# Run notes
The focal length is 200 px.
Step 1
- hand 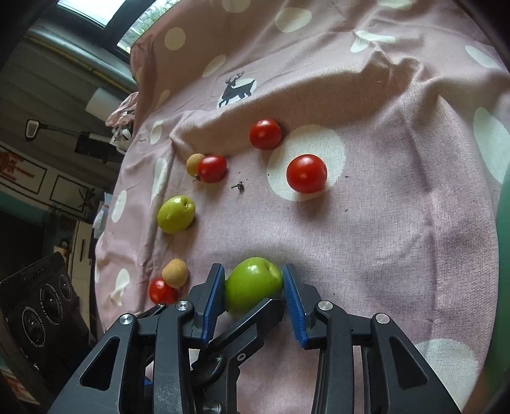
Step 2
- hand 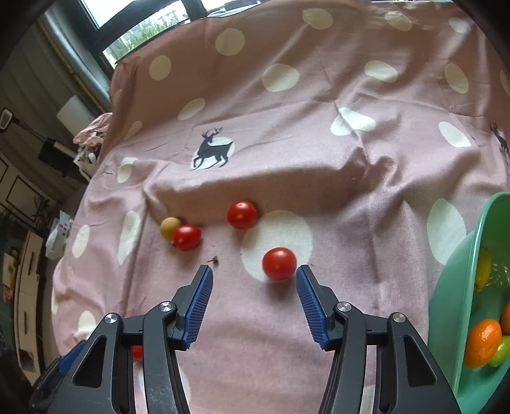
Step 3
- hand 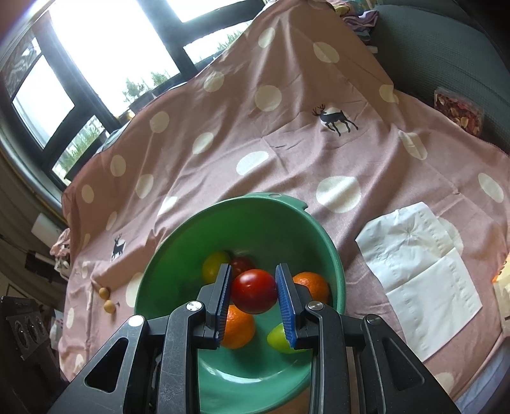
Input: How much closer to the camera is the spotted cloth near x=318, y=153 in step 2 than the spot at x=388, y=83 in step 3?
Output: 4.9 inches
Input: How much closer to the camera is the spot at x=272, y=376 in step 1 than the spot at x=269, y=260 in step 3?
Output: 4.7 inches
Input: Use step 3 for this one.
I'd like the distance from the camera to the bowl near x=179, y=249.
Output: 8.7 inches
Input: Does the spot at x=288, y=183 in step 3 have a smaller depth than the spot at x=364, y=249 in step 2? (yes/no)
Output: No
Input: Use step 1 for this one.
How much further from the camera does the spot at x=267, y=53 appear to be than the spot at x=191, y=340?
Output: 6.5 inches
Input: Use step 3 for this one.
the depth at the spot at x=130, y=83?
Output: 32.9 inches
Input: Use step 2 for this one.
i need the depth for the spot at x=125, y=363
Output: 2.0 inches
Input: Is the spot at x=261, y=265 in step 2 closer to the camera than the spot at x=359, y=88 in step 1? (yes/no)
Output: No
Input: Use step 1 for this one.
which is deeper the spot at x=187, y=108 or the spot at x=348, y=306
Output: The spot at x=187, y=108
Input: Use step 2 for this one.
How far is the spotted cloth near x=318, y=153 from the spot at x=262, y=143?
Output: 3.7 inches
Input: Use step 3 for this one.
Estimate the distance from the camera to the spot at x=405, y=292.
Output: 5.5 inches
